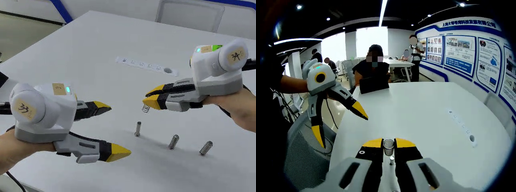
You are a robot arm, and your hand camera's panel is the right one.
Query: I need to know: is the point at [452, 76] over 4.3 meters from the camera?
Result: no
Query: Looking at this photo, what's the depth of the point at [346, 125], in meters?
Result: 0.338 meters
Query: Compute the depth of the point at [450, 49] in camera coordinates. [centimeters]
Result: 169.1 centimeters
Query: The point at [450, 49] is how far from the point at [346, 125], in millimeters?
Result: 2890 millimeters
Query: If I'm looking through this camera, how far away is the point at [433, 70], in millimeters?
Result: 2836 millimeters
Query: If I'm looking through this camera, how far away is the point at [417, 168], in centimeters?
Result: 4.4 centimeters
